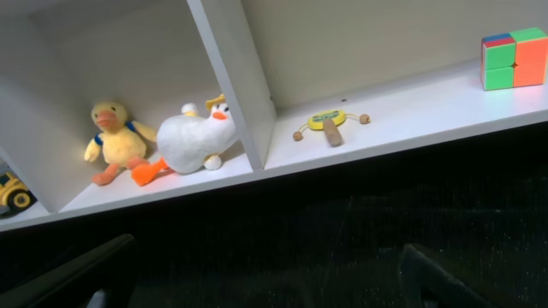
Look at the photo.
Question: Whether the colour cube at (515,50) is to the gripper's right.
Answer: Yes

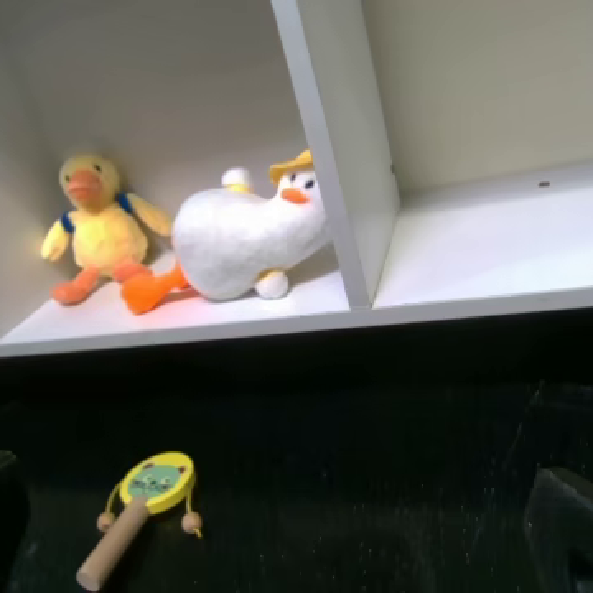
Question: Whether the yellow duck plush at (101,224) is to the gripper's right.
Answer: No

